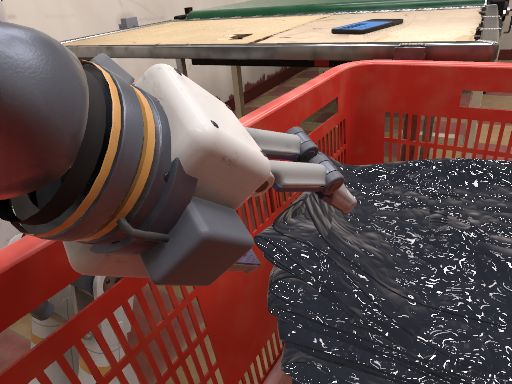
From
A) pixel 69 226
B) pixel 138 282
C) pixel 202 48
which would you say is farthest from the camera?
pixel 202 48

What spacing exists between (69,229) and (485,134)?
8.247 feet

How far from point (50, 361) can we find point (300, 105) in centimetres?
34.2

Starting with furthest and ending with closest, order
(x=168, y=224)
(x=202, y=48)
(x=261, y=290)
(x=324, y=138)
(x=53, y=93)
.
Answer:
1. (x=202, y=48)
2. (x=324, y=138)
3. (x=261, y=290)
4. (x=168, y=224)
5. (x=53, y=93)

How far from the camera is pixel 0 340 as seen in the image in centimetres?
115.4

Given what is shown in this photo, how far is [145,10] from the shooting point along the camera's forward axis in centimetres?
207.2

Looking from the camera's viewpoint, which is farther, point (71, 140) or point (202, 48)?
point (202, 48)

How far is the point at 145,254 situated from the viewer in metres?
0.15

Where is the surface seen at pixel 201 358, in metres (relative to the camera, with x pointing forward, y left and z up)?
(1.039, 0.148, -0.451)

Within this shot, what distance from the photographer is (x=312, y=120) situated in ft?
8.72

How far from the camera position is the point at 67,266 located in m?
0.23

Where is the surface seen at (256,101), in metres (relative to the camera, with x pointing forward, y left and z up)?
(3.192, -0.004, 0.753)

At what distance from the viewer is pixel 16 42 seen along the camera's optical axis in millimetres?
91

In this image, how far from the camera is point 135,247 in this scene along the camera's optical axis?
142 millimetres

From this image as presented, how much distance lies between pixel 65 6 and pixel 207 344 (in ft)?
5.05

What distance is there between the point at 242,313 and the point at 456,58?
1.522ft

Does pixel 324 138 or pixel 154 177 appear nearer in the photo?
pixel 154 177

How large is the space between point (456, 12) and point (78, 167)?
1040mm

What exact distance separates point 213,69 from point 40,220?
273.2 cm

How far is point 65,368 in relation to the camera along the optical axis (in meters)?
0.23

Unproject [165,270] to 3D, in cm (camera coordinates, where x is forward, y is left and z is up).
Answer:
(14.1, 3.3, -2.9)

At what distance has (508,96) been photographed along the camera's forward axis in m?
2.76

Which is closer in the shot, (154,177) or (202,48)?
(154,177)
